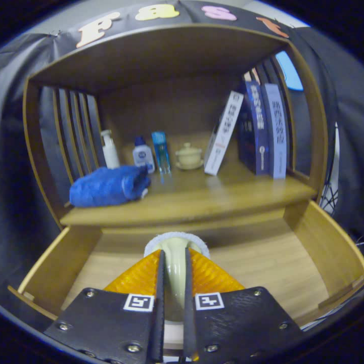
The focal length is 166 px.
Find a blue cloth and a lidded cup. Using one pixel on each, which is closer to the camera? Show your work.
Blue cloth: at (109, 185), depth ~ 30.5 cm
Lidded cup: at (188, 155), depth ~ 44.9 cm
Depths: 30.5 < 44.9
Closer to the camera: blue cloth
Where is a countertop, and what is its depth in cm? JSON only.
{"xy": [203, 199], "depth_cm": 29.7}
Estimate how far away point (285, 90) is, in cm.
24.0
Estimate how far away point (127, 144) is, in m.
0.544
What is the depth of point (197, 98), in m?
0.470
